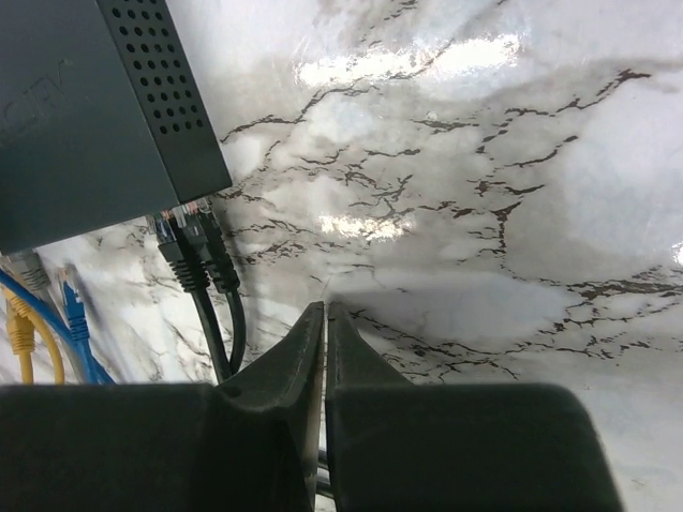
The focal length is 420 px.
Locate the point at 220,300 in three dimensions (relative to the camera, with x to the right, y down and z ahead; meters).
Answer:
(-0.053, 0.019, 0.184)

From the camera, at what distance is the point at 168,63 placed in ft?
0.445

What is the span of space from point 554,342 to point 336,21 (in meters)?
0.106

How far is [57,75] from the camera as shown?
0.460ft

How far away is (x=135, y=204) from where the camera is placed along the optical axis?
0.146 metres

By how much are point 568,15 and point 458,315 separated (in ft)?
0.265

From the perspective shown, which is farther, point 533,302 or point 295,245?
point 295,245

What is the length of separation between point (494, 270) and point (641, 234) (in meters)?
0.035

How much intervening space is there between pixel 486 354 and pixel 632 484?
55 mm

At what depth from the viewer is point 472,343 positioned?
0.424 ft

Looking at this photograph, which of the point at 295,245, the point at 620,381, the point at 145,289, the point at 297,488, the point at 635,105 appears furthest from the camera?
the point at 145,289

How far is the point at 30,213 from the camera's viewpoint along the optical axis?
0.617ft

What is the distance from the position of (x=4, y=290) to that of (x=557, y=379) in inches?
12.71

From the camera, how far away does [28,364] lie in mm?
275

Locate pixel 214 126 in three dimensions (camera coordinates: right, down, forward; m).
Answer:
(-0.044, -0.045, 0.148)

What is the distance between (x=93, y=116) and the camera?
13.9 centimetres

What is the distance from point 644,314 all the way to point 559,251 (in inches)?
0.99

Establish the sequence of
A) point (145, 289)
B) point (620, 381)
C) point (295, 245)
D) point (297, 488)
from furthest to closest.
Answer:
point (145, 289)
point (295, 245)
point (620, 381)
point (297, 488)

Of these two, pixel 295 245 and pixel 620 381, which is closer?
pixel 620 381

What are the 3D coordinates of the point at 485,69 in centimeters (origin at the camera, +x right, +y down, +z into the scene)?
(3.4, -4.4, 9.9)

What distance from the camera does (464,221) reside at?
0.116 metres

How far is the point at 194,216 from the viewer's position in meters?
0.149

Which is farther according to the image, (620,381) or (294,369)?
(620,381)
